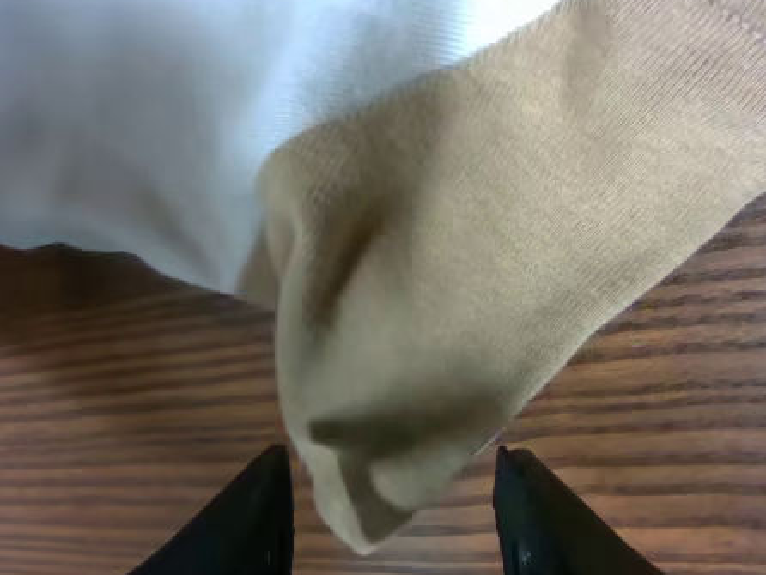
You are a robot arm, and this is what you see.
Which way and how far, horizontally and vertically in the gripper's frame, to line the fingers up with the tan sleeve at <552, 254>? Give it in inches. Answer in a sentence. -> To line the gripper up with the tan sleeve at <552, 254> in its own frame, it should move 0.9 in to the right and 1.4 in up.
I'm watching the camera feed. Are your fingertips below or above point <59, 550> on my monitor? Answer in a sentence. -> In the image, the fingertips are above point <59, 550>.
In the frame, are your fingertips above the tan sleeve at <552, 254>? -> No.
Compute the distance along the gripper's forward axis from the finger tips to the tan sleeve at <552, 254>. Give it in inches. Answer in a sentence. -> Moving straight along its axis, the tool tip reaches the level of the tan sleeve at <552, 254> after 0.4 in.
